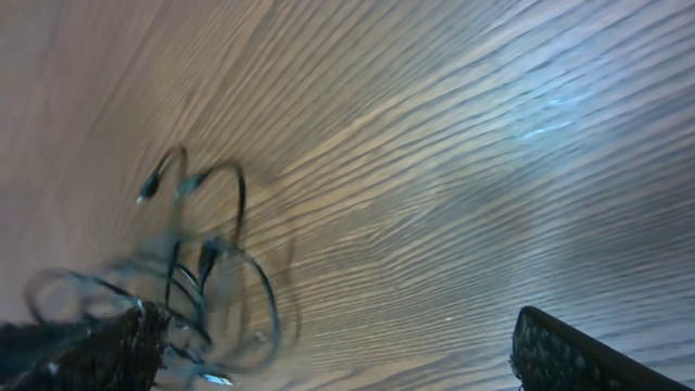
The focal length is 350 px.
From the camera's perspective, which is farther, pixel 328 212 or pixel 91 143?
pixel 91 143

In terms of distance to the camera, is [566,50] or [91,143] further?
[91,143]

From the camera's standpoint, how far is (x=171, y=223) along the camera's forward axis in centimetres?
39.3

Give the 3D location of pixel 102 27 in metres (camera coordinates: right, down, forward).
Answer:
(-0.289, -0.199, 0.417)

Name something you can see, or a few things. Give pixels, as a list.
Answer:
- cables (217, 270)

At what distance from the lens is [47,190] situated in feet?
2.020

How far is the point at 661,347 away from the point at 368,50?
0.219 meters

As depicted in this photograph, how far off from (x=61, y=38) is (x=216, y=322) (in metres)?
0.454

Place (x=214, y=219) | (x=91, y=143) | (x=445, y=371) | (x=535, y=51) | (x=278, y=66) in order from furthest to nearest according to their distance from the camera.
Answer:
1. (x=91, y=143)
2. (x=214, y=219)
3. (x=278, y=66)
4. (x=445, y=371)
5. (x=535, y=51)

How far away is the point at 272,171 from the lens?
290 millimetres

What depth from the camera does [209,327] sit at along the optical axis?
38.0 centimetres

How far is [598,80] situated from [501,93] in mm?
42

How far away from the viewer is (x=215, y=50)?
30.8 cm

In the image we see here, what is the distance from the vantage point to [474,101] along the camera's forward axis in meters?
0.194

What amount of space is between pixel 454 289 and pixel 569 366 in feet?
0.483

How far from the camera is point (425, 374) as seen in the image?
23.6 cm

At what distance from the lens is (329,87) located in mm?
246

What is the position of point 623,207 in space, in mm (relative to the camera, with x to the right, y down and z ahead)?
(131, 7, 163)
